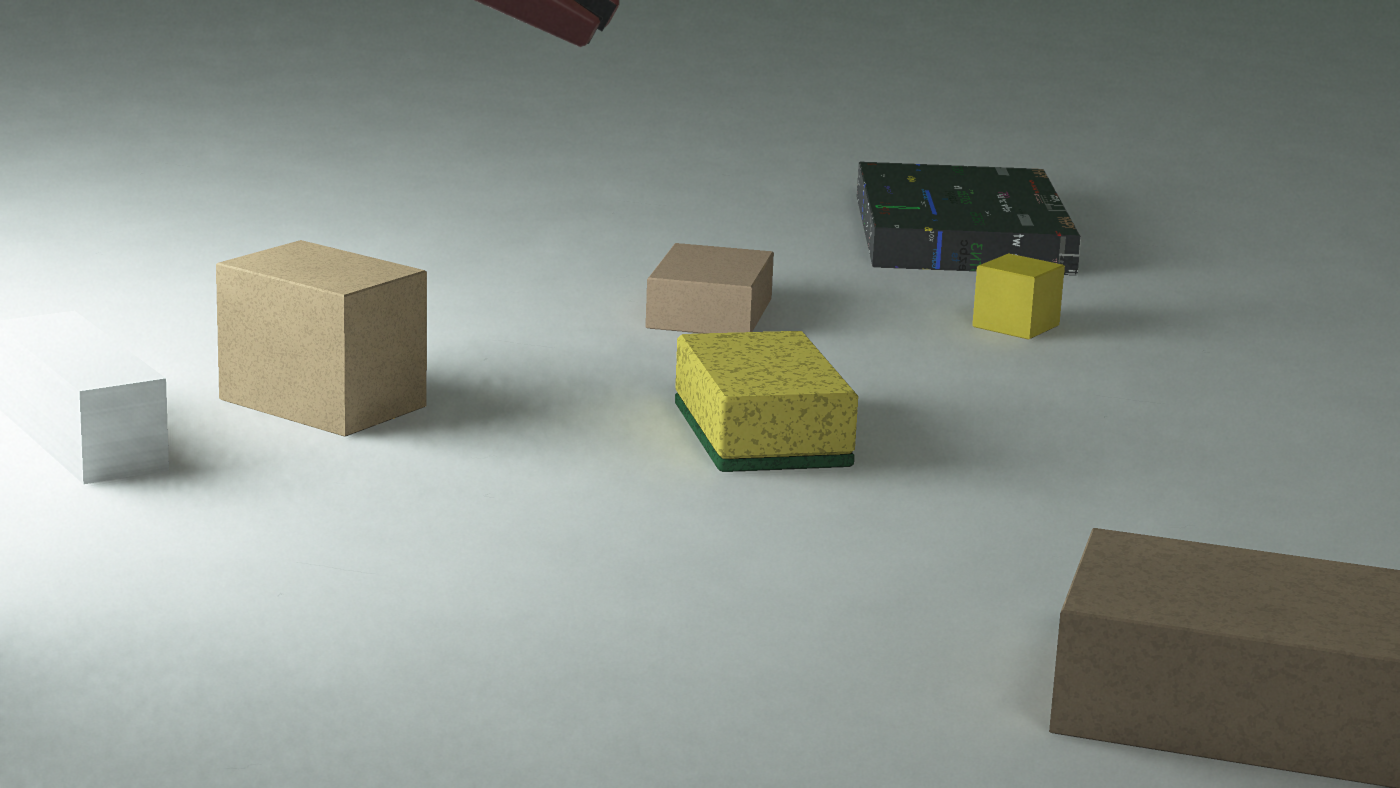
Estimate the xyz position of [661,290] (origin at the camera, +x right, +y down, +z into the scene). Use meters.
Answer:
(-0.020, -0.055, 1.296)

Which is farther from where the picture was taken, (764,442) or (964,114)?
(964,114)

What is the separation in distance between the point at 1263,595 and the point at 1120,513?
8.09 inches

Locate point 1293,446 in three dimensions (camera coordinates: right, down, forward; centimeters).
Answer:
(28.2, 2.5, 116.6)

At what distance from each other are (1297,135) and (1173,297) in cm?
48.9

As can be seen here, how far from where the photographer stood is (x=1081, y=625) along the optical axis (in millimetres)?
848

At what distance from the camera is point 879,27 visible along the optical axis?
2.21 m

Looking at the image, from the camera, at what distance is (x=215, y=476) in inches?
42.17

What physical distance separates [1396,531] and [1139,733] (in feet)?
0.87

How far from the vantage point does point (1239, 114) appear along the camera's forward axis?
6.243 ft

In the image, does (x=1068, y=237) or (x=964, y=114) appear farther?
(x=964, y=114)

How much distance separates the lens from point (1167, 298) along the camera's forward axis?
1401mm

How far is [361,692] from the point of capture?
0.87 metres

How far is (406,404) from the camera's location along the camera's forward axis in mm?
1157

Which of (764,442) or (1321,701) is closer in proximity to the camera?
(1321,701)

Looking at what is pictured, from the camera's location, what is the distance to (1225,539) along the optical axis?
1.05 m

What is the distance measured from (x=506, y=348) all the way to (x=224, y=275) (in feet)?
0.57
